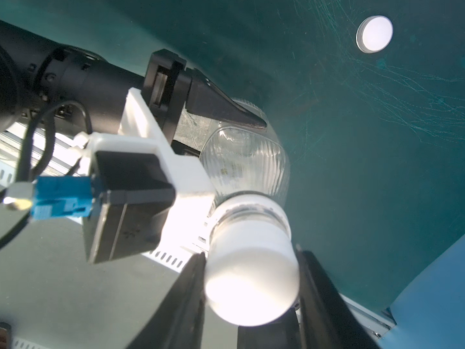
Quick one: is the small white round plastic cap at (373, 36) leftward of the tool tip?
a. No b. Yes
a
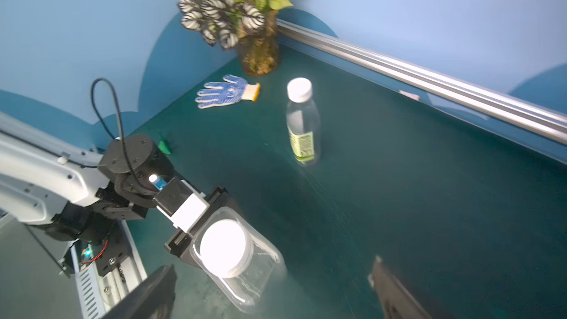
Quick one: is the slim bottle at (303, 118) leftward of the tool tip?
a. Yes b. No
b
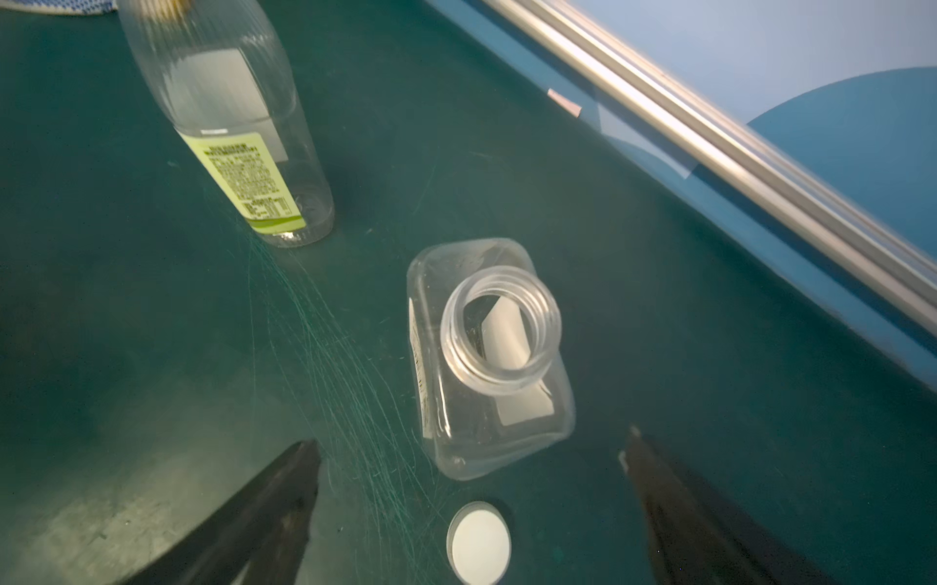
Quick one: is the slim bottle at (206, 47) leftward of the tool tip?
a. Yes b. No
a
